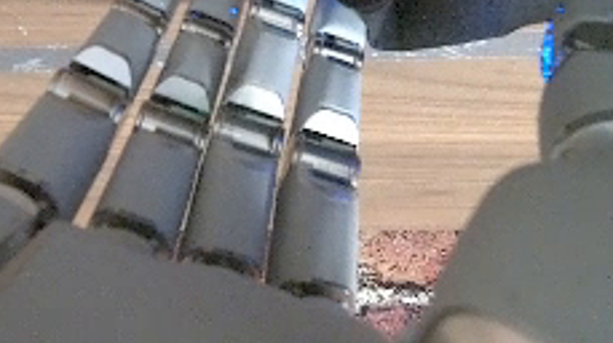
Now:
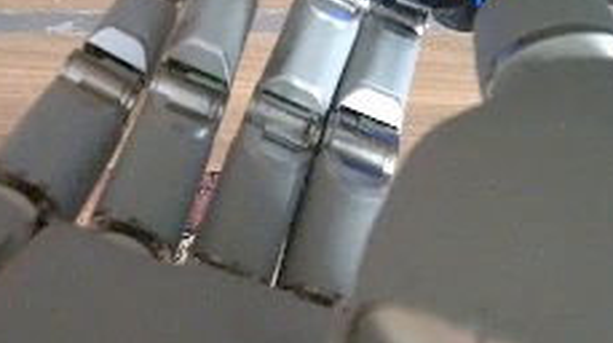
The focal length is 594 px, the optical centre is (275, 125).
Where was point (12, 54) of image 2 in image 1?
out of view
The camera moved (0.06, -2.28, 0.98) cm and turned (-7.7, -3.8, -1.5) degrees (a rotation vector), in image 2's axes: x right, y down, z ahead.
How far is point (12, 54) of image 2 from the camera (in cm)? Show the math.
Same point in image 1: out of view, so can't triangulate
Depth by eye ≈ 27.3 cm
